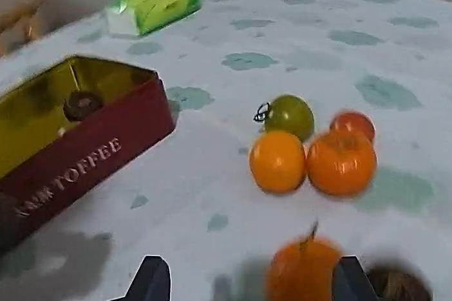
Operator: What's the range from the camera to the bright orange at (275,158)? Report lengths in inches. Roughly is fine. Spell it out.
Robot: nine inches
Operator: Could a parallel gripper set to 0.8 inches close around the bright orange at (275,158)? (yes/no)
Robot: no
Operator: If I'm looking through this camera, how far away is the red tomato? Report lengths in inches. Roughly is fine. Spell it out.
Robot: ten inches
